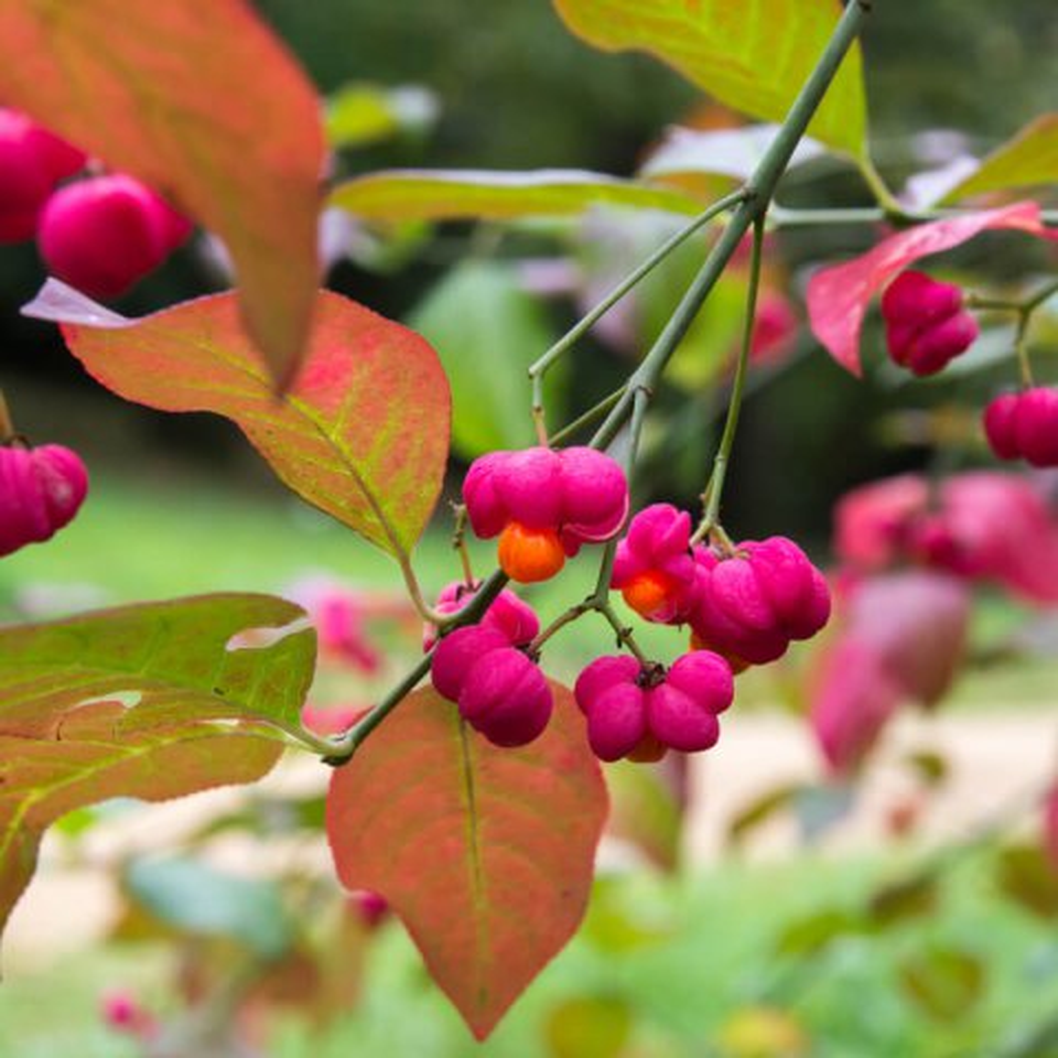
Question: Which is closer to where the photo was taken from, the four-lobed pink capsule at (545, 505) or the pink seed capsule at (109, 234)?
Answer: four-lobed pink capsule

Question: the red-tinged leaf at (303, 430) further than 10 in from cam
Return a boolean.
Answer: False

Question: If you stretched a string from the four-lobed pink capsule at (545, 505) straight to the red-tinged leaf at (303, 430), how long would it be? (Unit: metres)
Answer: 0.023

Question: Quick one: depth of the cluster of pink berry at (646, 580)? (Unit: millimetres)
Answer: 202

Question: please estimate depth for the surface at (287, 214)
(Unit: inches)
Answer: 5.5

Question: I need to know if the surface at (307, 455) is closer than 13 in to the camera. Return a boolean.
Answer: True

